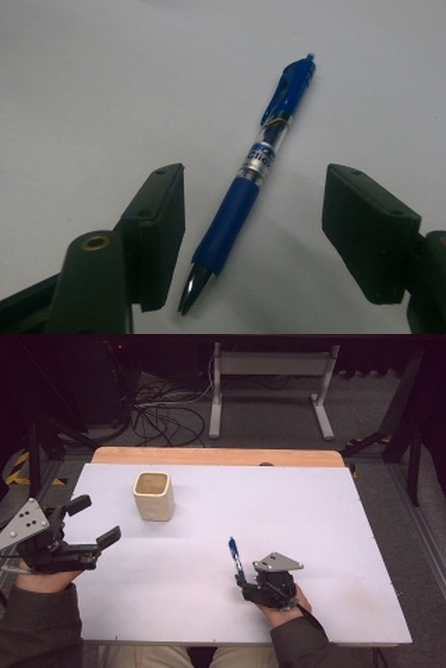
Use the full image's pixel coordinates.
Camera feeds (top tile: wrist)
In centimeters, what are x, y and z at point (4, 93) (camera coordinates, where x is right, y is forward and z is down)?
(-12.7, 17.4, -4.3)

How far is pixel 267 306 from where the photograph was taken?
0.101 metres

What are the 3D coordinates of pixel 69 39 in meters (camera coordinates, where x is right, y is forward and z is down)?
(-0.105, 0.205, -0.087)

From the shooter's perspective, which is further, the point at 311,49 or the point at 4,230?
the point at 311,49

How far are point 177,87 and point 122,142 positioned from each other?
0.155ft

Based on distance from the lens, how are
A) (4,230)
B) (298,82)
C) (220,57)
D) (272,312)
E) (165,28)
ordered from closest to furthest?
(272,312) → (4,230) → (298,82) → (220,57) → (165,28)

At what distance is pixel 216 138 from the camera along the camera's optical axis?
14.9 centimetres

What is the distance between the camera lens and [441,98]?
159mm

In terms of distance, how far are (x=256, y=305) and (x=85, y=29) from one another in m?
0.211

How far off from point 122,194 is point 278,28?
0.151 meters

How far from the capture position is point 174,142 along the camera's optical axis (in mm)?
148

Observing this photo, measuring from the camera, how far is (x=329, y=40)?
193mm

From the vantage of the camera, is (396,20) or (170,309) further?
(396,20)

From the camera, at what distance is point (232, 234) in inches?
4.44

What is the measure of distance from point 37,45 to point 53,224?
142mm

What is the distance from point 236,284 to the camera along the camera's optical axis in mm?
107

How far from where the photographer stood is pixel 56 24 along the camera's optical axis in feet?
0.711
